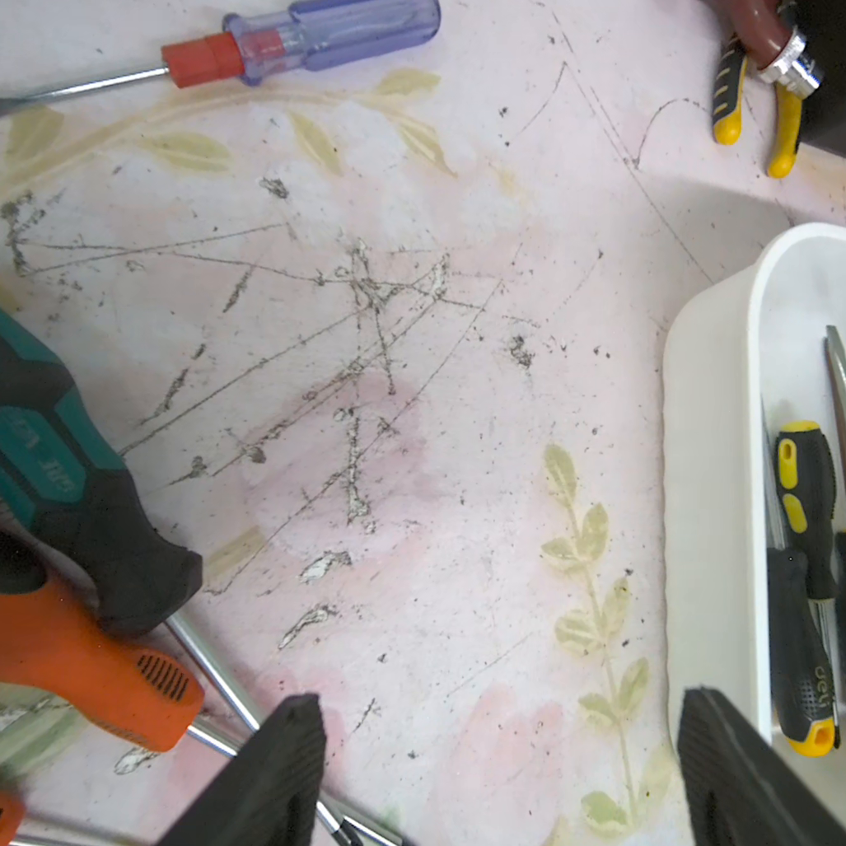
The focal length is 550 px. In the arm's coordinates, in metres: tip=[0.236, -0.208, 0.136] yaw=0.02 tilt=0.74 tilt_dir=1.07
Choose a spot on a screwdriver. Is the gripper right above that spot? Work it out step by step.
Screwdriver: pixel (350, 26)
Going straight down, the gripper lands at: (366, 606)
Error right in the image ≈ -0.017 m
Error up in the image ≈ 0.199 m
Image right, in the arm's axes = (cos(yaw), sin(yaw)) = (cos(0.02), sin(0.02)) = (1.000, 0.020)
Image up, in the arm's axes = (-sin(yaw), cos(yaw)) = (-0.020, 1.000)
Move = error right * image right + error up * image up = -0.017 * (1.000, 0.020) + 0.199 * (-0.020, 1.000) = (-0.021, 0.199) m
New position = tip + move = (0.236, -0.208) + (-0.021, 0.199) = (0.215, -0.009) m
Distance to move = sqrt((-0.021)^2 + 0.199^2) = 0.200 m
Lined up (within 0.02 m)? 0.200 >= 0.02, so no
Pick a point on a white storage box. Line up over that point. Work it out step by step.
White storage box: pixel (838, 277)
Going straight down, the gripper lands at: (366, 606)
Error right in the image ≈ 0.214 m
Error up in the image ≈ 0.136 m
Image right, in the arm's axes = (cos(yaw), sin(yaw)) = (cos(0.02), sin(0.02)) = (1.000, 0.020)
Image up, in the arm's axes = (-sin(yaw), cos(yaw)) = (-0.020, 1.000)
Move = error right * image right + error up * image up = 0.214 * (1.000, 0.020) + 0.136 * (-0.020, 1.000) = (0.211, 0.140) m
New position = tip + move = (0.236, -0.208) + (0.211, 0.140) = (0.447, -0.068) m
Distance to move = sqrt(0.211^2 + 0.140^2) = 0.253 m
Lined up before the move (within 0.02 m)? 0.253 >= 0.02, so no
